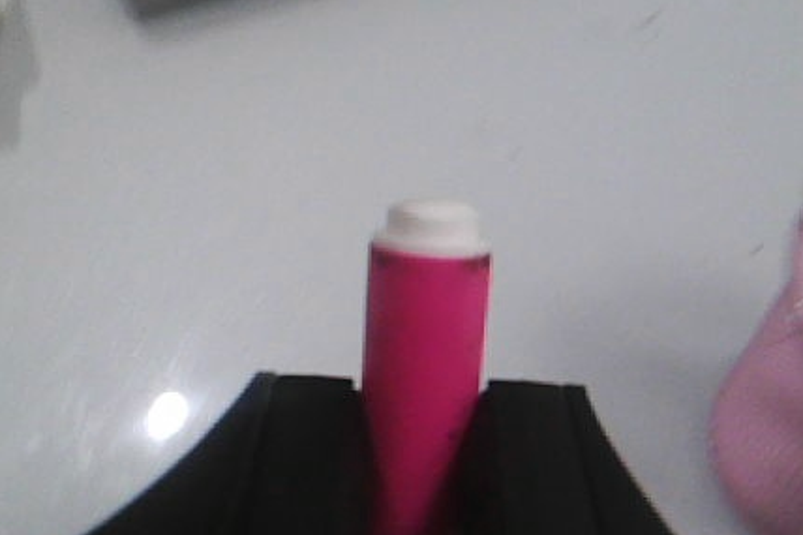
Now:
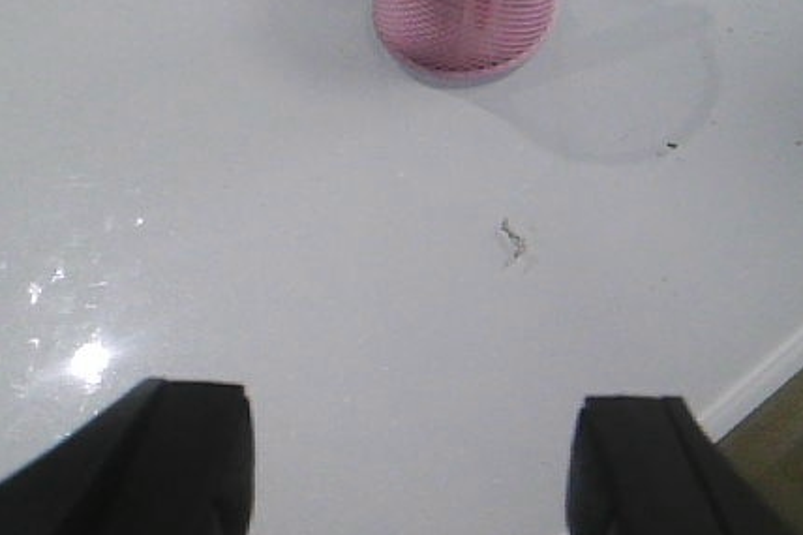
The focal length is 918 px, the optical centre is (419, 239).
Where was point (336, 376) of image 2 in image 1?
out of view
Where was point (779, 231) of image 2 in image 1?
out of view
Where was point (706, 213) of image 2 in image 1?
out of view
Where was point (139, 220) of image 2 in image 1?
out of view
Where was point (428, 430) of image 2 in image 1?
out of view
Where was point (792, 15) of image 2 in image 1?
out of view
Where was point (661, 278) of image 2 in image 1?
out of view
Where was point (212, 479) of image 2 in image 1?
on the gripper
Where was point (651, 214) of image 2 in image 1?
out of view
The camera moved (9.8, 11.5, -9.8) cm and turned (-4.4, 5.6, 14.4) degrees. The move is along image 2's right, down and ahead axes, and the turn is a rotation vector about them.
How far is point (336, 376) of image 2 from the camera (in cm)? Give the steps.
Same point in image 1: out of view, so can't triangulate
Estimated depth ≈ 33.2 cm
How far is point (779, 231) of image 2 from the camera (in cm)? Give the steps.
Same point in image 1: out of view, so can't triangulate
Estimated depth ≈ 34.4 cm
